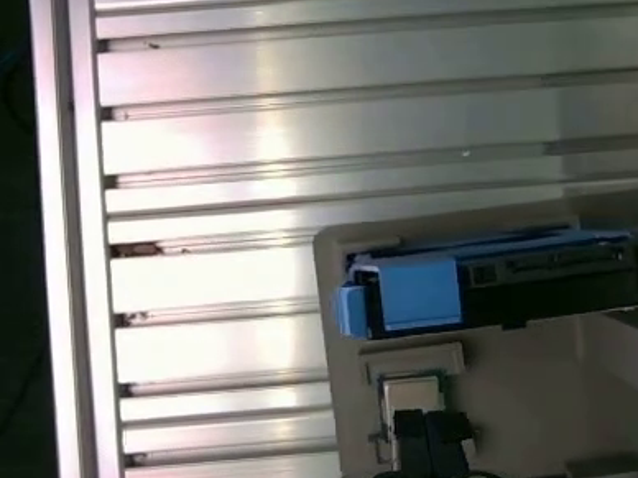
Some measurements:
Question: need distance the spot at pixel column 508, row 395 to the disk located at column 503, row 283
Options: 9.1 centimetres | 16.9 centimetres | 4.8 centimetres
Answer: 16.9 centimetres

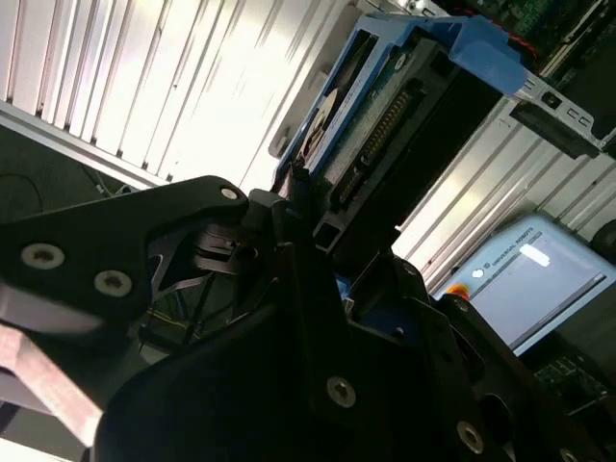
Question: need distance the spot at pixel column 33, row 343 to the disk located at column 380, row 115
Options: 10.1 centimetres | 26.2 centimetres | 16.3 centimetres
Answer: 10.1 centimetres

